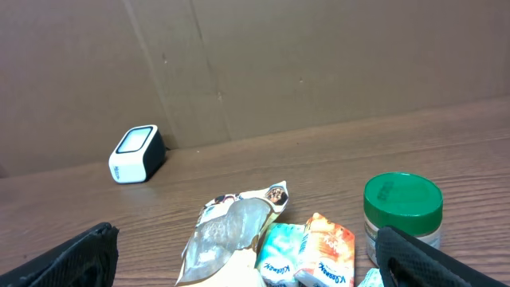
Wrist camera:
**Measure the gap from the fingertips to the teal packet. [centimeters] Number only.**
20.5

